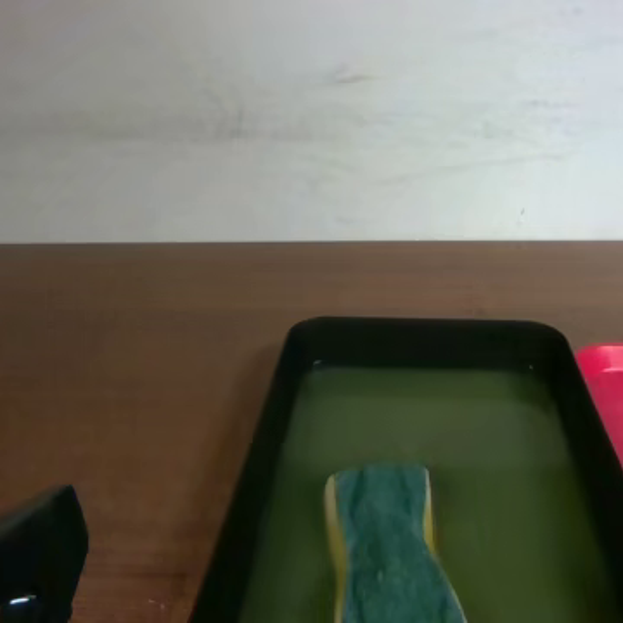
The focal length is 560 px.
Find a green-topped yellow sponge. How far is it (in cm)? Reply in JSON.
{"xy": [391, 580], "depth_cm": 23.6}
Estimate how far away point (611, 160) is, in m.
0.580
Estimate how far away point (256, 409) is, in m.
0.384
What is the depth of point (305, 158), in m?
0.587
